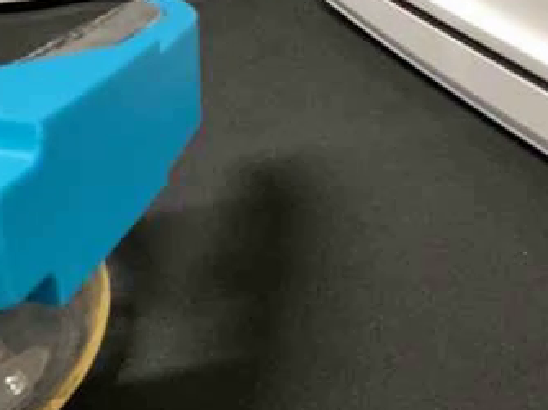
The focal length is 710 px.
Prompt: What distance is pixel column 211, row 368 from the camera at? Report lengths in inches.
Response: ~7.2 inches

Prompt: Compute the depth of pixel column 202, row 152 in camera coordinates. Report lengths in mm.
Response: ~236 millimeters

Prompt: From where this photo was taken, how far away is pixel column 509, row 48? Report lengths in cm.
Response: ~22.1 centimeters

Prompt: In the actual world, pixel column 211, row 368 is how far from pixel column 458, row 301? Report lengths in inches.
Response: ~2.7 inches

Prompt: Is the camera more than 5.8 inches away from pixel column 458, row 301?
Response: Yep

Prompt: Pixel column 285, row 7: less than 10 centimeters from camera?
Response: Nope

